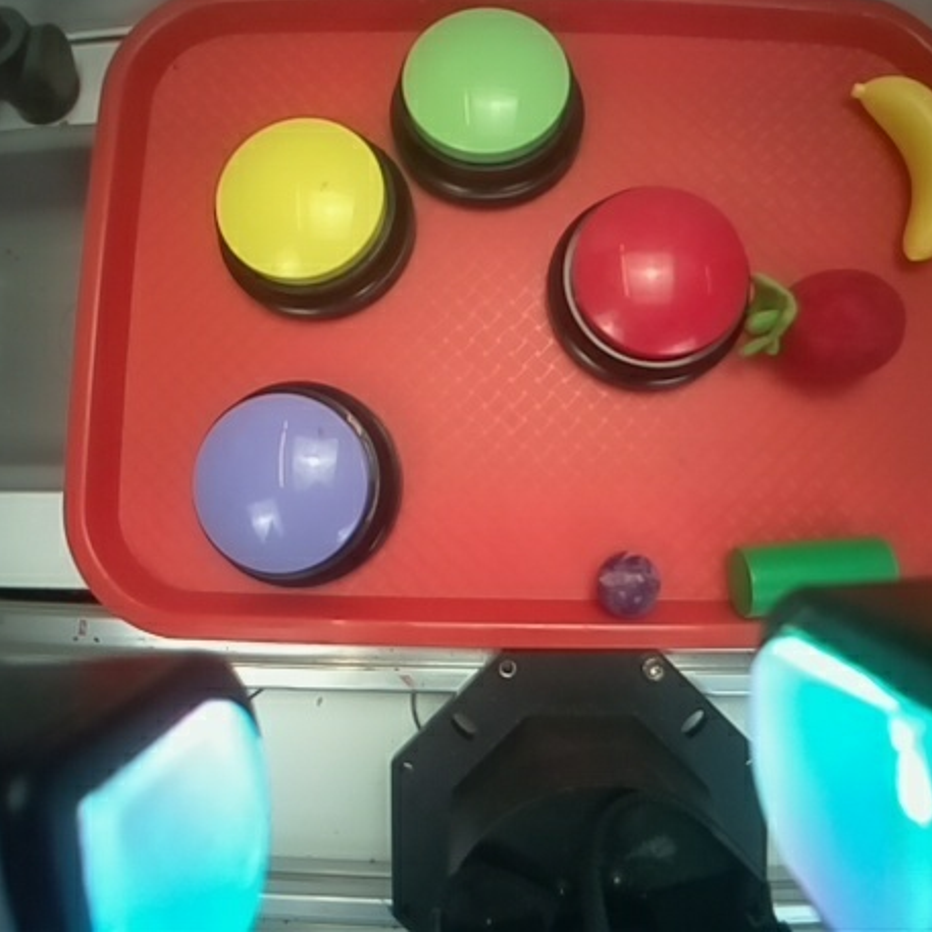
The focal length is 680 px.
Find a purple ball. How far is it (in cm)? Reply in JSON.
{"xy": [629, 584], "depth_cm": 27.2}
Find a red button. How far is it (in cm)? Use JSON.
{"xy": [655, 276], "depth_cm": 25.7}
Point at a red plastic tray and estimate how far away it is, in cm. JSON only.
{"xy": [508, 463], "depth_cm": 29.3}
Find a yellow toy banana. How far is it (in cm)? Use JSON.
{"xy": [926, 156], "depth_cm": 29.0}
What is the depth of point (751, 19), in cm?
30.6
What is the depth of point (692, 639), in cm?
27.7
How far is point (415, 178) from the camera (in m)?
0.299
